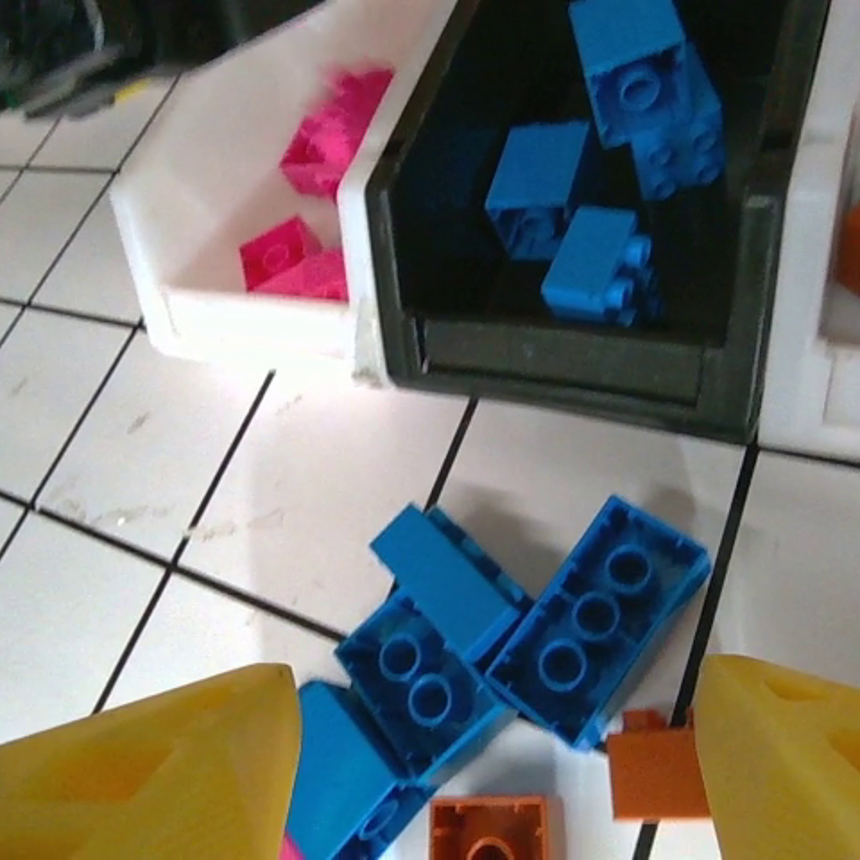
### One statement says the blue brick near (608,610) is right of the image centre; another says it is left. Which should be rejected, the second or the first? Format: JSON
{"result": "the second"}

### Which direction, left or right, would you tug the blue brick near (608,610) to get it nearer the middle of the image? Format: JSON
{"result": "left"}

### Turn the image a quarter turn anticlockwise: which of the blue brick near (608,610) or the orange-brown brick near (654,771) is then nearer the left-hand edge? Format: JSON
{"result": "the blue brick"}

